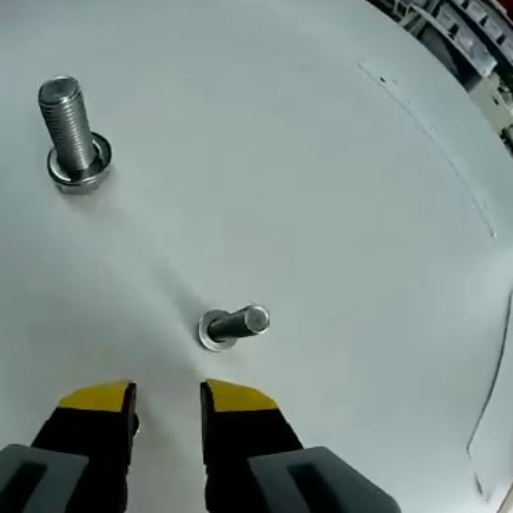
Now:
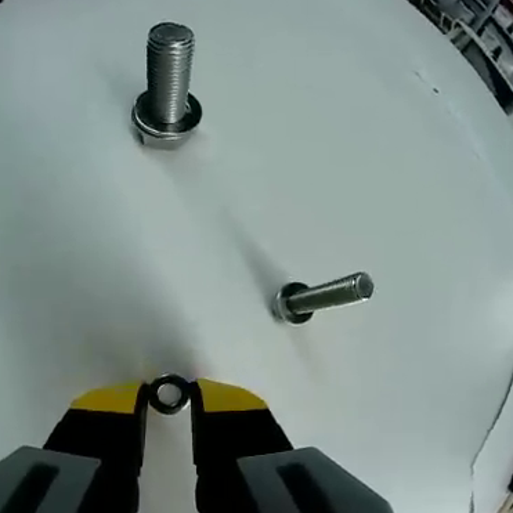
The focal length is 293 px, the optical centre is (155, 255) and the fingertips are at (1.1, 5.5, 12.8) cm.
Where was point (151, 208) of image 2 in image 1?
[73, 253]
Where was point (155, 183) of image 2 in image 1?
[78, 228]
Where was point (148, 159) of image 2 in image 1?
[69, 205]
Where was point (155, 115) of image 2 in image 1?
[68, 164]
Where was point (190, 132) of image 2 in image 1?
[103, 173]
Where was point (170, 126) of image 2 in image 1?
[85, 172]
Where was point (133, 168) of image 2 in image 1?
[56, 215]
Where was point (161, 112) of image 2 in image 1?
[72, 161]
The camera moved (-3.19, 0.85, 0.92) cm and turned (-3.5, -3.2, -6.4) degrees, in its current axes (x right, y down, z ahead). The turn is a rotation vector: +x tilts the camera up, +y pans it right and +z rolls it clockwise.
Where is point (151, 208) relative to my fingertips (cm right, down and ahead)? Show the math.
Match in image 1: (73, 253)
Lens distortion: small
With the camera's turn undone = (73, 253) rotated by (3.5, 3.2, 6.4) degrees = (92, 227)
Parallax in x = 92 - 151 = -59 px
Pixels from centre = 92 - 155 = -63 px
Depth = (focal length * move right - pixels from centre * move ahead) / parallax = (293 * (-3.19) - (-63) * 0.92) / (-59) = (-934.67 - (-57.96)) / (-59) = -876.71 / (-59) = 14.9 cm
Right of the camera = (x - centre x) * depth / focal length = (151 - 155) * 14.9 / 293 = -0.2 cm
Down from the camera = (y - centre y) * depth / focal length = (208 - 255) * 14.9 / 293 = -2.4 cm
Offset = (right, down, depth) - fingertips = (-0.2, -2.4, 14.9) - (1.1, 5.5, 12.8) = (-1.3, -7.9, 2.1) cm
Between the fingers? no
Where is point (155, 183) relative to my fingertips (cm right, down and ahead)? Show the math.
Match in image 1: (78, 228)
Lens distortion: small
With the camera's turn undone = (78, 228) rotated by (3.5, 3.2, 6.4) degrees = (99, 203)
Parallax in x = 99 - 155 = -56 px
Pixels from centre = 99 - 155 = -56 px
Depth = (focal length * move right - pixels from centre * move ahead) / parallax = (293 * (-3.19) - (-56) * 0.92) / (-56) = (-934.67 - (-51.52)) / (-56) = -883.15 / (-56) = 15.8 cm
Right of the camera = (x - centre x) * depth / focal length = (155 - 155) * 15.8 / 293 = 0.0 cm
Down from the camera = (y - centre y) * depth / focal length = (183 - 255) * 15.8 / 293 = -3.9 cm
Offset = (right, down, depth) - fingertips = (0.0, -3.9, 15.8) - (1.1, 5.5, 12.8) = (-1.1, -9.4, 3.0) cm
Between the fingers? no
